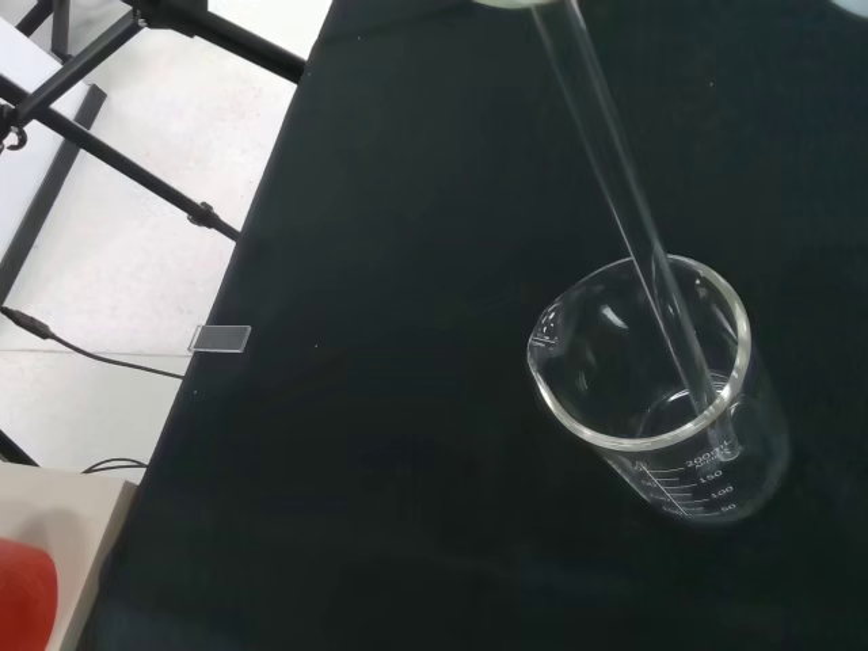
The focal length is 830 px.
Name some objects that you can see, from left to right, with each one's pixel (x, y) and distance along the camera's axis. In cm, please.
- black metal tripod: [16, 132]; 65.6 cm
- red object: [29, 589]; 47.5 cm
- white box: [77, 520]; 50.6 cm
- clear glass beaker: [598, 357]; 30.5 cm

